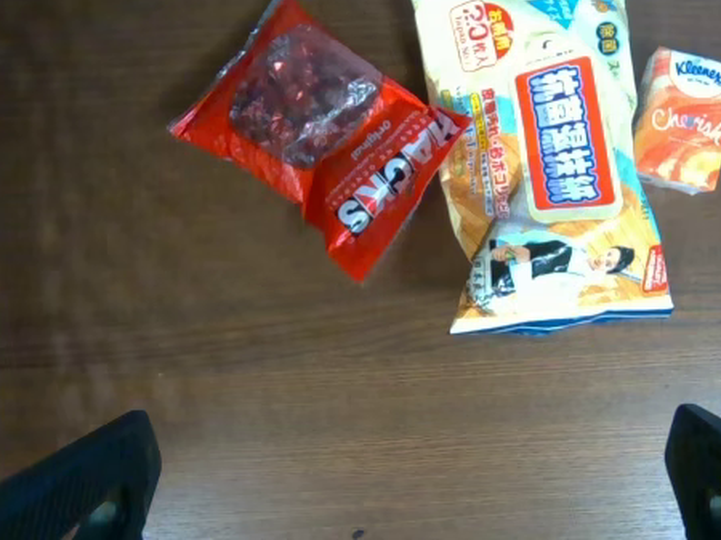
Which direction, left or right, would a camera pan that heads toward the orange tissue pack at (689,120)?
right
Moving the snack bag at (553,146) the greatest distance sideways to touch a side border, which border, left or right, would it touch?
left
